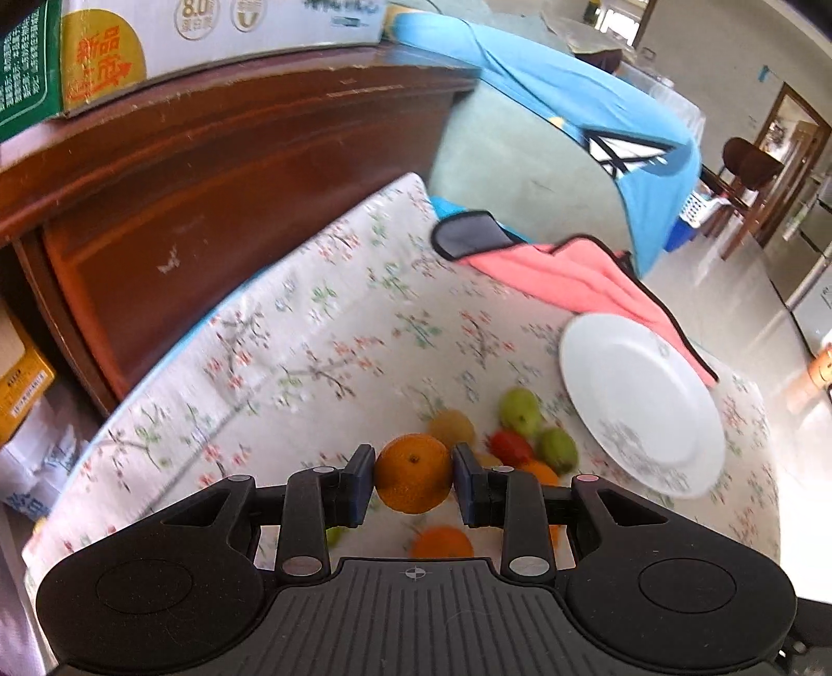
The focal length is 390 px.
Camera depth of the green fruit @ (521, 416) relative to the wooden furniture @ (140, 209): farther.
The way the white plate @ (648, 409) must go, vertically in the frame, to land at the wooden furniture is up.
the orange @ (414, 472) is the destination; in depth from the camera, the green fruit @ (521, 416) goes closer
